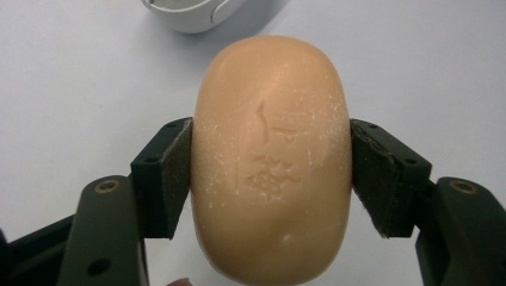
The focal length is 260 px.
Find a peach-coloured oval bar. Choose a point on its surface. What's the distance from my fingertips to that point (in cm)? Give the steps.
Where the fingertips would meet: at (264, 131), depth ≈ 10.8 cm
Peach-coloured oval bar: at (271, 144), depth ≈ 8.5 cm
Ahead = object depth - fingertip depth = 8.5 - 10.8 = -2.3 cm
Right of the fingertips ≈ 0.1 cm
Down from the fingertips ≈ 0.5 cm
Straight-line distance = √(ahead² + right² + down²) = √((-2.3)² + 0.1² + 0.5²) = 2.4 cm
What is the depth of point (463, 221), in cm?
5.8
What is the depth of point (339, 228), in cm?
9.0
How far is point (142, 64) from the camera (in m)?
0.23
